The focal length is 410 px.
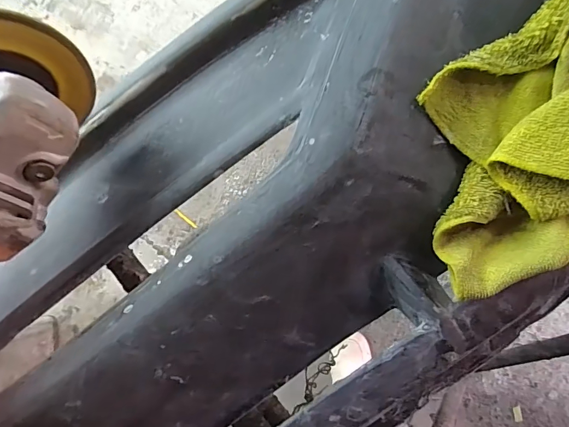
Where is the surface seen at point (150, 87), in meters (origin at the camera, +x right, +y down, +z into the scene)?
(-0.098, -0.094, 0.321)

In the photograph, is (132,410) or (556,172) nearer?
(556,172)

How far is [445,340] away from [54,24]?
150.2 cm

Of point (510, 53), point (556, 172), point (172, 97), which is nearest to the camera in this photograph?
point (556, 172)

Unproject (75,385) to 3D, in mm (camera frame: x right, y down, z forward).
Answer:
(-126, 105, 268)

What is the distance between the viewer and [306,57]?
0.959 ft

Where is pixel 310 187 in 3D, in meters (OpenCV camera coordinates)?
(0.016, -0.015, 0.240)

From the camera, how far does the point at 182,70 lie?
320 millimetres

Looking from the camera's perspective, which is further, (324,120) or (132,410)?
(132,410)

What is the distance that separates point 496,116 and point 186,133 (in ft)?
0.72

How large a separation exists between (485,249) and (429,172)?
0.07 m

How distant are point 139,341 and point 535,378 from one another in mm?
1000

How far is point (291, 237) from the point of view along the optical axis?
0.816ft

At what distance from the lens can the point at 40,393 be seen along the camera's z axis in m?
0.27

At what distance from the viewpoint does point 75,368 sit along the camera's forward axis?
0.873ft

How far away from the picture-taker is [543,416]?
905 millimetres

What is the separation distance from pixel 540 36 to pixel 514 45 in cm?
1.7

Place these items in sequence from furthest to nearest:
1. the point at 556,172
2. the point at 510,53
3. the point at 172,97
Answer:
the point at 172,97, the point at 510,53, the point at 556,172

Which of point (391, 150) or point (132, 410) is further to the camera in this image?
point (132, 410)

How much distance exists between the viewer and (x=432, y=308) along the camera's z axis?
0.26m

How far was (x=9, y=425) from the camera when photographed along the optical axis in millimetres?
272

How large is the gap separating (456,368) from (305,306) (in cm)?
16.4

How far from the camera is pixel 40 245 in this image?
33.2 cm
